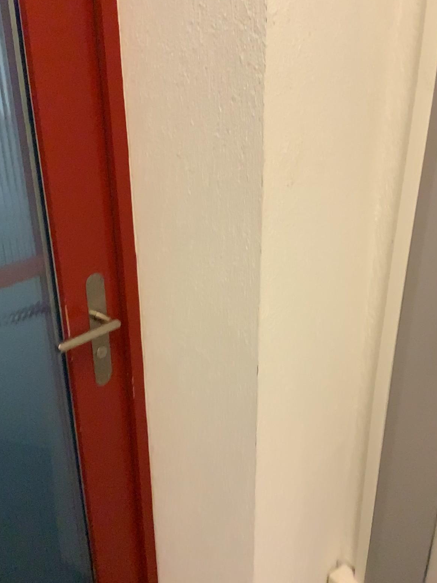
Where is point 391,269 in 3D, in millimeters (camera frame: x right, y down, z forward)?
(314, -40, 1083)

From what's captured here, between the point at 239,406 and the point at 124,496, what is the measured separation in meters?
0.46

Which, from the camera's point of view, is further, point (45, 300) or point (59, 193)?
point (45, 300)

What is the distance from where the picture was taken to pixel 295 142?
2.78 feet

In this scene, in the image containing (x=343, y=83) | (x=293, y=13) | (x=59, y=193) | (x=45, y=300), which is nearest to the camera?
(x=293, y=13)

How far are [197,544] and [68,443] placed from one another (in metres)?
0.35

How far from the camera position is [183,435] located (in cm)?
117

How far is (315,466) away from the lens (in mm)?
1219

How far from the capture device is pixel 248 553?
3.76 ft

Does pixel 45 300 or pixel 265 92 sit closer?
pixel 265 92

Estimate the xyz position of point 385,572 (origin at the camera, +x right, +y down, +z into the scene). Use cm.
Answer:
(37, 62, 134)

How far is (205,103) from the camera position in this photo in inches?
33.3

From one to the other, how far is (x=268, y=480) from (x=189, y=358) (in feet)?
0.86

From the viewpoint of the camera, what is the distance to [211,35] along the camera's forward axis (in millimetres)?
793

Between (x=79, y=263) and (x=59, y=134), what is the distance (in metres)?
0.22

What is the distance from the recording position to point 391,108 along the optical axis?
3.30 ft

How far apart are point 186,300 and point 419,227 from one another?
40cm

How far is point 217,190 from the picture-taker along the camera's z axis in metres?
0.88

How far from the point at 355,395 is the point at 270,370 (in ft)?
1.10

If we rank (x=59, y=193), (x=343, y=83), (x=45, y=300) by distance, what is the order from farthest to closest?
1. (x=45, y=300)
2. (x=59, y=193)
3. (x=343, y=83)

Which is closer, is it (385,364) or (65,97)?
(65,97)

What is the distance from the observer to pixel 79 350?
3.63ft

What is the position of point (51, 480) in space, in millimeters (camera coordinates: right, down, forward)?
(-576, 650, 2104)
